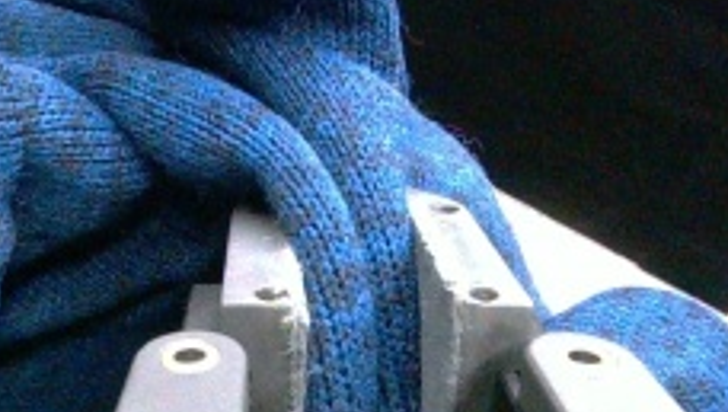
checking depth order, point (269, 247) or point (678, 20) nearer the camera?
Answer: Point (269, 247).
What's the depth of the blue knit seen at (87, 122) in this frame? Report lengths in centimeters. A rough figure will do.
Answer: 9 centimetres.
How far does the camera sit from point (359, 391)? Report lengths in centimeters. A rough figure will do.
Answer: 9 centimetres.
